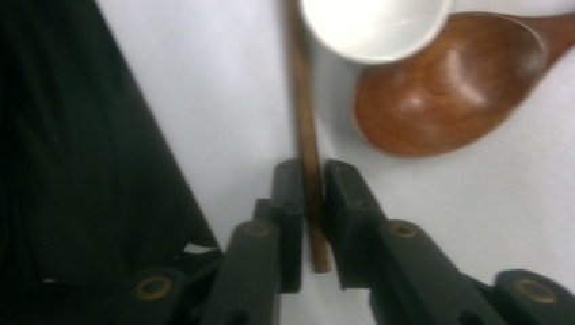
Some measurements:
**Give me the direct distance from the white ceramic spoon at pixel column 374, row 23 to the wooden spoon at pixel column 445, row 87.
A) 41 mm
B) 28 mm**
B) 28 mm

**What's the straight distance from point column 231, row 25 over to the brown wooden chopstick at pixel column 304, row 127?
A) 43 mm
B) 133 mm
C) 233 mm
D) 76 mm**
A) 43 mm

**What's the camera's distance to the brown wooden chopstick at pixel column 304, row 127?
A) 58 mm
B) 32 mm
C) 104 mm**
C) 104 mm

